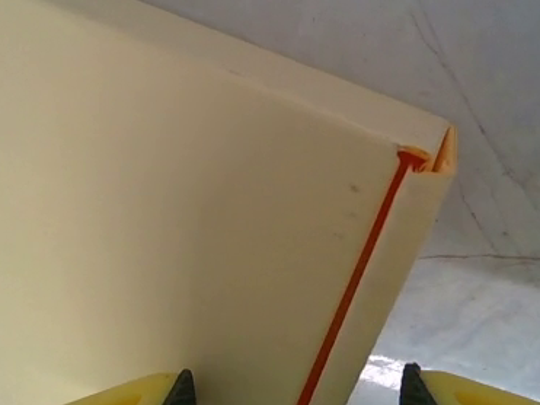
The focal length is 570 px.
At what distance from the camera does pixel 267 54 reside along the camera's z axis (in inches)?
4.15

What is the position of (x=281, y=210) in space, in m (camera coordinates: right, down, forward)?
(0.002, 0.001, 0.085)

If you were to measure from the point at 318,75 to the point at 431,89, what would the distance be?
0.073ft

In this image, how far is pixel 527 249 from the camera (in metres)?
0.109

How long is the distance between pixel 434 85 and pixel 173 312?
6.3 centimetres

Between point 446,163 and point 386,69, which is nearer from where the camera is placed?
point 446,163

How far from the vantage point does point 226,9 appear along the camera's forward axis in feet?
0.386

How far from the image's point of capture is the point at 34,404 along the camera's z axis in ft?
0.370

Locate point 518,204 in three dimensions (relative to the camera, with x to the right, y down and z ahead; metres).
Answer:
(0.048, 0.000, 0.108)

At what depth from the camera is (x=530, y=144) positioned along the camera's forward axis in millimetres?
104

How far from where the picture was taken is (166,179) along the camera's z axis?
0.090m

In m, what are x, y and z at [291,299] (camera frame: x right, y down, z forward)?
(0.003, 0.015, 0.089)

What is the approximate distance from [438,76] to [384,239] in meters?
0.041

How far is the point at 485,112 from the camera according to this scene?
0.346 feet

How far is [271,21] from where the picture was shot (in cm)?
11.5

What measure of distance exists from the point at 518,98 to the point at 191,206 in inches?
2.46

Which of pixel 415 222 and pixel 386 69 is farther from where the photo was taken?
pixel 386 69

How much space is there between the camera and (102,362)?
4.11 inches

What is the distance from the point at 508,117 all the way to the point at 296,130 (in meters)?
0.047

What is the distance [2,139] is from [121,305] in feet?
0.114
